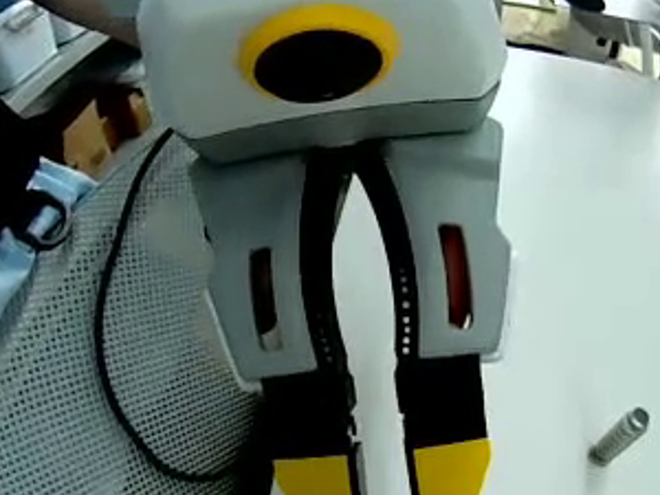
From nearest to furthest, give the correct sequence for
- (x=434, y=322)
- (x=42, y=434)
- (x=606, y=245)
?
(x=434, y=322), (x=42, y=434), (x=606, y=245)

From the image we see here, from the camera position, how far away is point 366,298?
13.16 inches

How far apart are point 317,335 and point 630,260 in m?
0.337

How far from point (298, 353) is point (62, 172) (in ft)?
0.632

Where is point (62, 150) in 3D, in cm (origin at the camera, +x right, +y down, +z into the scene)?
(-88.2, -35.8, 135.2)

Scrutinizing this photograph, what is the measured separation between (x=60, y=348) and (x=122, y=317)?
39 millimetres

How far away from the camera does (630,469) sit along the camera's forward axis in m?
0.219

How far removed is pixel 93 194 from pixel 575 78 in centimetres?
64.1

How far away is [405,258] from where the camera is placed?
0.387 ft

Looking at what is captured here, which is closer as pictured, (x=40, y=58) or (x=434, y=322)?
(x=434, y=322)

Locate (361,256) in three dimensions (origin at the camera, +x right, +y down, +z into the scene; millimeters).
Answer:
(25, 7, 363)

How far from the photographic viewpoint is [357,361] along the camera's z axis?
0.297 meters

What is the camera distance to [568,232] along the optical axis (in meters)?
0.366

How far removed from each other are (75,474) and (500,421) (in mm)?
244

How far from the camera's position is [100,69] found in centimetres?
164.6

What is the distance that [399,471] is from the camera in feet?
0.793

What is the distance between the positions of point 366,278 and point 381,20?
286mm

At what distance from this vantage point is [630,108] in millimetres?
531

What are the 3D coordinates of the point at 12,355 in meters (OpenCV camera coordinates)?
(-0.152, 0.042, 0.180)

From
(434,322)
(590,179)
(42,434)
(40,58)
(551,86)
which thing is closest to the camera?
(434,322)

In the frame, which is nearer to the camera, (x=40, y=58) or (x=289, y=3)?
(x=289, y=3)

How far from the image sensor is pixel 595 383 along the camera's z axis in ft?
0.870

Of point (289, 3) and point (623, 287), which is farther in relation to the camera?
point (623, 287)
